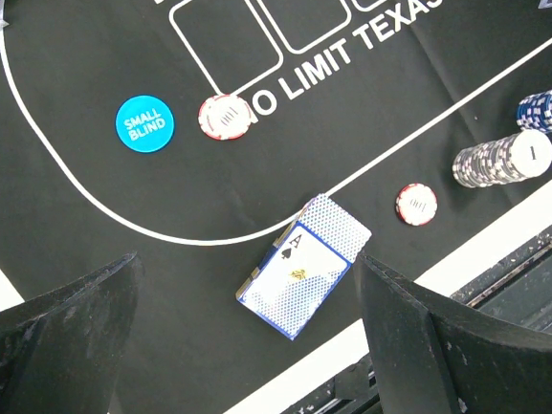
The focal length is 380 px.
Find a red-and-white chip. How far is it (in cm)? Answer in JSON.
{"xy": [417, 201], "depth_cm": 36.6}
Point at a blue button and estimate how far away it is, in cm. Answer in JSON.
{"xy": [144, 119], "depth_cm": 33.3}
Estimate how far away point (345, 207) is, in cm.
36.4
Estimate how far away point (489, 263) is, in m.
0.387
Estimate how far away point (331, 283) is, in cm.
34.4
